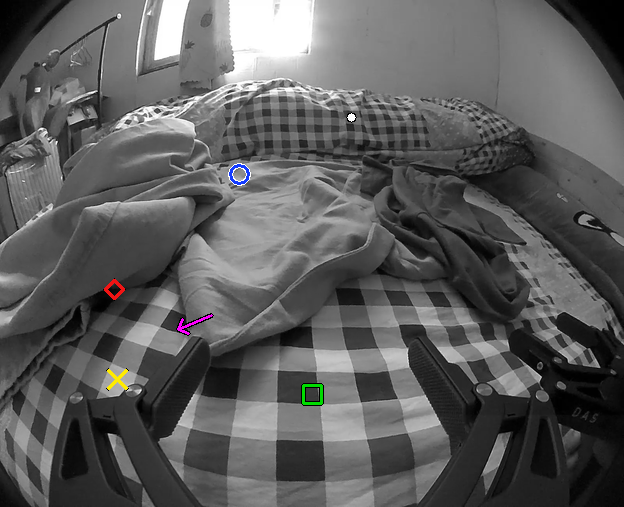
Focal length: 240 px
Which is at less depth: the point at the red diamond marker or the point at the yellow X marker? For the point at the red diamond marker versus the point at the yellow X marker, closer to the camera is the point at the yellow X marker.
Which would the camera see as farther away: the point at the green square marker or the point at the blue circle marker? For the point at the green square marker versus the point at the blue circle marker, the deeper object is the point at the blue circle marker.
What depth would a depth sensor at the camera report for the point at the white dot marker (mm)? In camera coordinates, the point at the white dot marker has a depth of 597 mm.
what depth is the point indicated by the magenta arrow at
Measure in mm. Measured from the camera, the point indicated by the magenta arrow is 169 mm away.
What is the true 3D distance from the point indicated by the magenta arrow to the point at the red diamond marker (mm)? As the crow flies, the point indicated by the magenta arrow to the point at the red diamond marker is 105 mm.
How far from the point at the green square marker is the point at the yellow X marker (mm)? Measured point to point, the point at the yellow X marker and the point at the green square marker are 136 mm apart.
